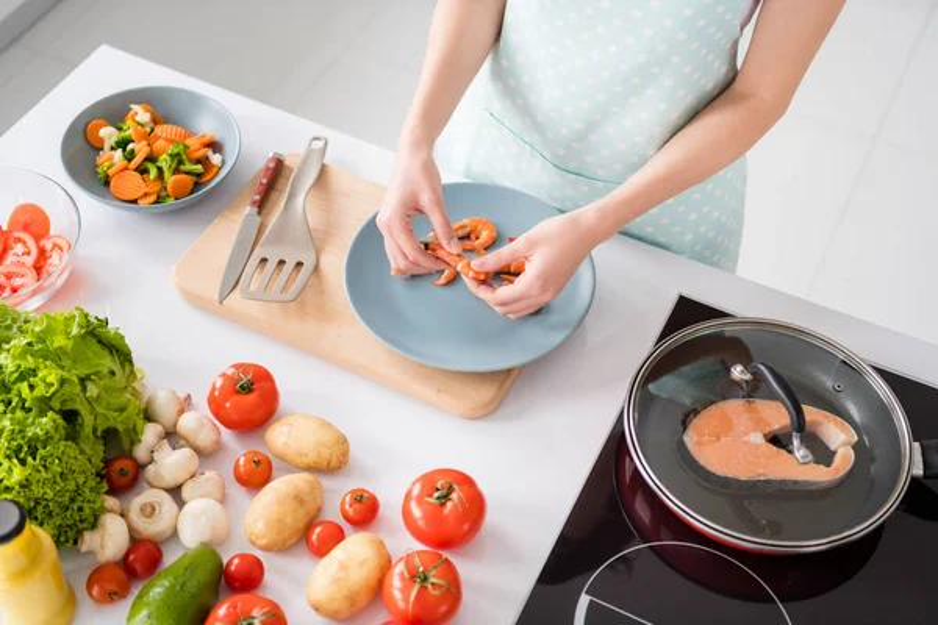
Out of the knife at (x=249, y=225) and the red tomato at (x=443, y=508), which one is the farther away? Answer in a sentence.
Answer:
When the knife at (x=249, y=225) and the red tomato at (x=443, y=508) are compared by camera distance, the farther is the knife.
Determine the distance from the red tomato at (x=443, y=508) to the potato at (x=308, y=442). Answer in a sentence.
Answer:
distance from the red tomato at (x=443, y=508) to the potato at (x=308, y=442) is roughly 0.16 m
So how far away from us is the blue plate at (x=455, y=305) in this picture? Answer in a sentence.
Answer:
From the lens, the blue plate at (x=455, y=305) is about 1.56 m away.
What's the distance from my viewpoint to the metal spatula at (x=286, y=239)? Answer in a sentence.
Answer:
The depth at the metal spatula at (x=286, y=239) is 1.61 m.
Checking: how far is the salmon steak at (x=754, y=450) from my camera right now? Answer in a sentence.
Answer:
The z-distance from the camera to the salmon steak at (x=754, y=450) is 1.37 m.
The potato at (x=308, y=442) — depth? Answer in a sentence.
Answer:
The camera's distance to the potato at (x=308, y=442) comes out to 1.42 m.
